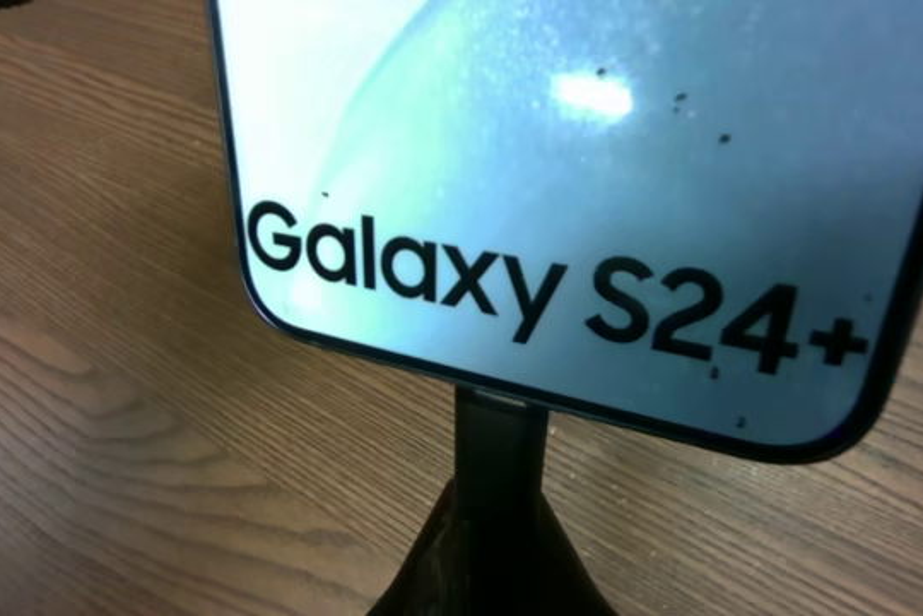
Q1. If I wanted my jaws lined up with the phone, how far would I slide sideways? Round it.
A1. 1 cm to the right

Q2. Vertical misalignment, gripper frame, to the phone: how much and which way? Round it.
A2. 6 cm up

